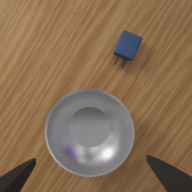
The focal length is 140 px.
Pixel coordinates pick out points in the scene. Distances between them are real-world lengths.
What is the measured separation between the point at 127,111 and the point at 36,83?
0.148 metres

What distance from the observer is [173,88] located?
0.229m

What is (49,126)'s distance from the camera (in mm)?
198

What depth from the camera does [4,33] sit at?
0.716 ft

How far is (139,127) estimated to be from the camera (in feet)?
0.758

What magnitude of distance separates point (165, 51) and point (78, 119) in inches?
6.84

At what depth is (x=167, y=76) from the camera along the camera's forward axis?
8.96 inches

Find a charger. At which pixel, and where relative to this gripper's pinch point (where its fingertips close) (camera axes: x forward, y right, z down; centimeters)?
(127, 46), offset (7.7, 5.0, -13.1)

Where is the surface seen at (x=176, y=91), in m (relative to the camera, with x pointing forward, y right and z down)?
(0.229, 0.127, -0.007)

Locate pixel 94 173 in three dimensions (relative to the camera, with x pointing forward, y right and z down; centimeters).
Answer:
(19.9, -0.3, 11.0)

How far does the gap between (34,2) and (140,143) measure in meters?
0.282

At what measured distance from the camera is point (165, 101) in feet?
0.754

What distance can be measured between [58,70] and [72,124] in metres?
0.090

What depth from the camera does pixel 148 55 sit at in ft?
0.739

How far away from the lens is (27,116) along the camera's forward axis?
0.742 ft

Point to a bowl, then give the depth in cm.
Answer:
(89,132), 22.6 cm
